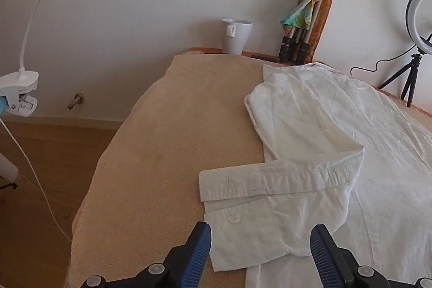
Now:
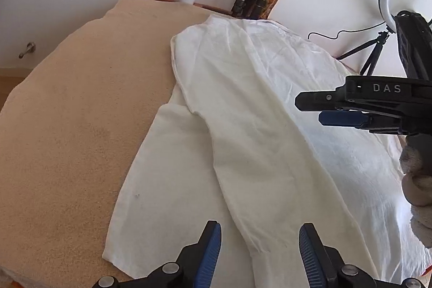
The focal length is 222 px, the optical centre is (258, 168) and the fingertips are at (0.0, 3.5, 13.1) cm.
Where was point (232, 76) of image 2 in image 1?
[308, 135]
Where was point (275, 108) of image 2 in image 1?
[346, 158]
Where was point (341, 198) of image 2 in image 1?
[409, 230]
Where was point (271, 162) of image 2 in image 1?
[346, 205]
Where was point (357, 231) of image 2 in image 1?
[421, 255]
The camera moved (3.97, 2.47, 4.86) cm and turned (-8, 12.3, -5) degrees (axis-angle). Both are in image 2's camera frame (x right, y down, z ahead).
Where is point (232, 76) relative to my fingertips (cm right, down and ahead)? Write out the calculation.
In image 1: (308, 135)
Lens distortion: too large to triangulate
Depth ~ 24.3 cm
Right of the camera ~ -3.0 cm
Down from the camera ~ -10.7 cm
Offset = (right, down, depth) - fingertips = (-3.0, -10.7, 24.3) - (0.0, 3.5, 13.1) = (-3.0, -14.2, 11.2) cm
Is that point where the fingertips would close? no
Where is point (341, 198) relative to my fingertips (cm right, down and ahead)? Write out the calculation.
In image 1: (409, 230)
Lens distortion: too large to triangulate
Depth ~ 18.4 cm
Right of the camera ~ 7.3 cm
Down from the camera ~ 2.7 cm
Offset = (right, down, depth) - fingertips = (7.3, 2.7, 18.4) - (0.0, 3.5, 13.1) = (7.3, -0.8, 5.3) cm
Is that point where the fingertips would close? no
